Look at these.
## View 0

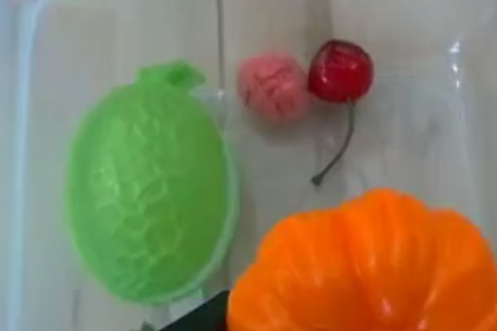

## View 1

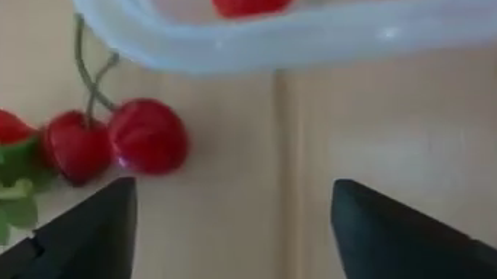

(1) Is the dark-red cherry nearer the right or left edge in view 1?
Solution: Left.
